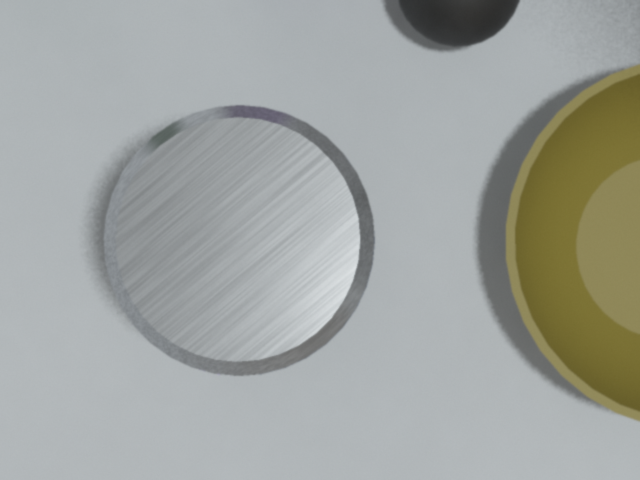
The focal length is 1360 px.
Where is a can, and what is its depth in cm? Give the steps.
Location: (239, 240)
Opposite edges: (143, 335), (334, 144)
Apparent size = sqrt((334 - 143)^2 + (335 - 144)^2) = 270 px
Real size: about 7.3 cm
Depth = focal length * real size / apparent size = 1360 * 7.3 / 270 = 36.8 cm
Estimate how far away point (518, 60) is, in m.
0.478
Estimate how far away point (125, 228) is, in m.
0.367
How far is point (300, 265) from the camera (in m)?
0.365
